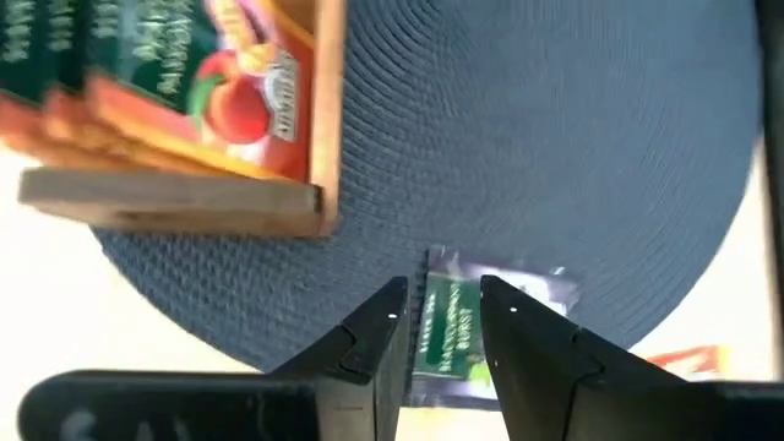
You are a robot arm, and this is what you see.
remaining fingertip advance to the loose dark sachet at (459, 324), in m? 0.050
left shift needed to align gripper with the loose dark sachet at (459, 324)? Nope.
